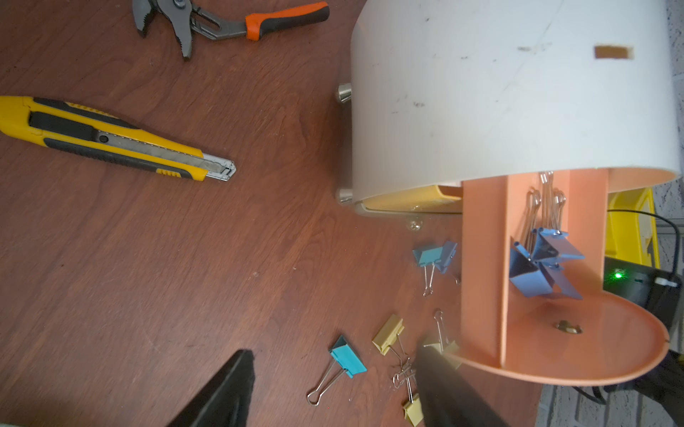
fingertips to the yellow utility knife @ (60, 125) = 210 mm to the left / 66 mm up / 130 mm forward.
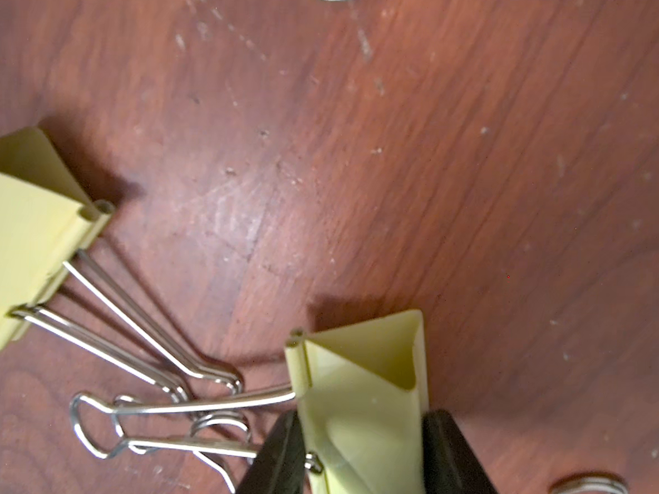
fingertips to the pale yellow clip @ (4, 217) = 76 mm to the left / 54 mm up / 6 mm forward.
